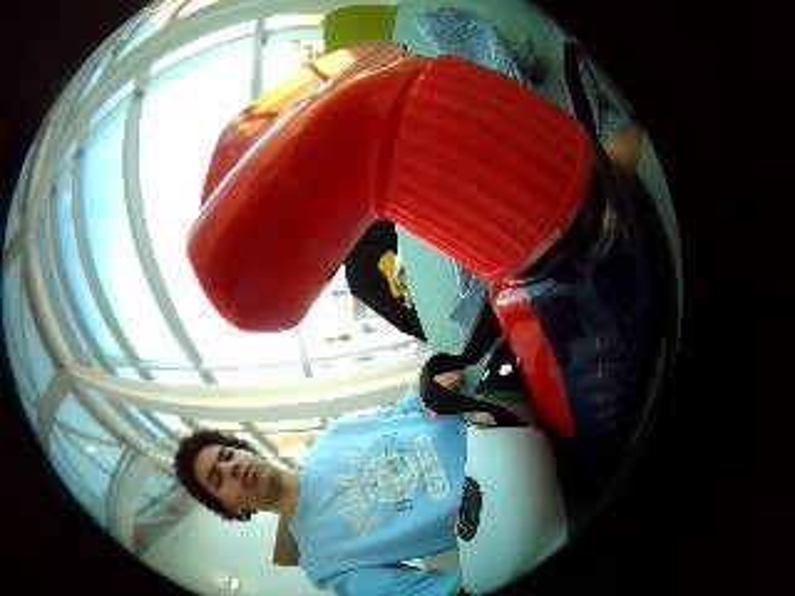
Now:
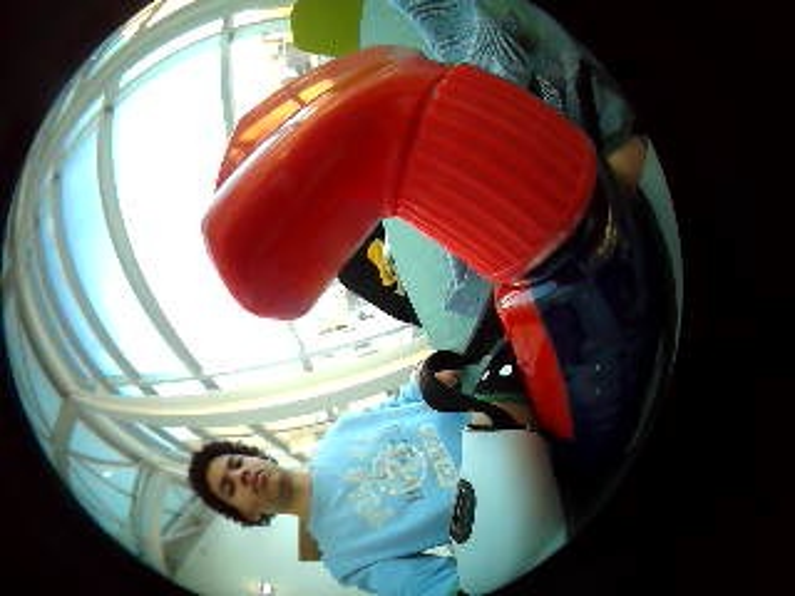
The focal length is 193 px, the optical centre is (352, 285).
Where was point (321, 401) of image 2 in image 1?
[318, 407]
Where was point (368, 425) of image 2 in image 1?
[364, 432]
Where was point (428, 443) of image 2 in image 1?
[422, 454]
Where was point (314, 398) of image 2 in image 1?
[311, 403]
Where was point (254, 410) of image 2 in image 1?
[249, 409]
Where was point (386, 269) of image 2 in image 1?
[396, 281]
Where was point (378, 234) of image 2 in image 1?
[388, 246]
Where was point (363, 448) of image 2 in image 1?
[357, 454]
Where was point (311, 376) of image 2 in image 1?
[310, 381]
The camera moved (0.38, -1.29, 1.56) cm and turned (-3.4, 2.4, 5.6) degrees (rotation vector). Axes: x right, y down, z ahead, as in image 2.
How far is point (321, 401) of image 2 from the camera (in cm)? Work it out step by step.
Same point in image 1: (318, 407)
Lens distortion: too large to triangulate
Depth by eye ≈ 140.6 cm
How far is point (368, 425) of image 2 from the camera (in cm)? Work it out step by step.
Same point in image 1: (364, 432)
Lens distortion: too large to triangulate
Depth by eye ≈ 43.3 cm
